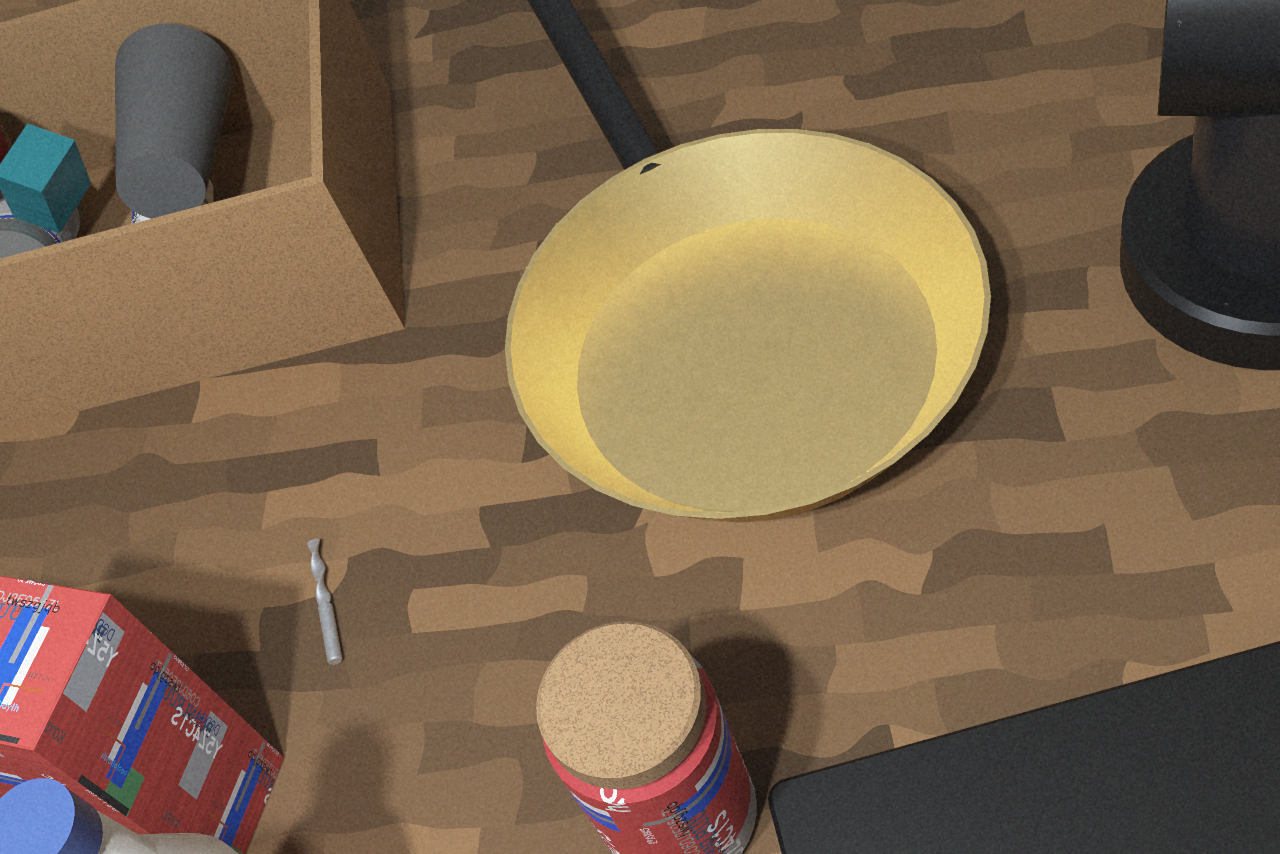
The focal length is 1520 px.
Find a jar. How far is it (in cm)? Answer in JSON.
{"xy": [645, 744], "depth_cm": 54.1}
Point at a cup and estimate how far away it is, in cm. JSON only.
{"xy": [168, 117], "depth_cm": 83.3}
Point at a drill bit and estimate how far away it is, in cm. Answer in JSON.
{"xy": [325, 606], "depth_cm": 74.6}
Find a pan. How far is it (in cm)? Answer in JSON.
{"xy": [741, 313], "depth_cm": 79.7}
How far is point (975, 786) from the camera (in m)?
0.623
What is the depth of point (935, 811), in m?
0.621
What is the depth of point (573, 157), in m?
0.893
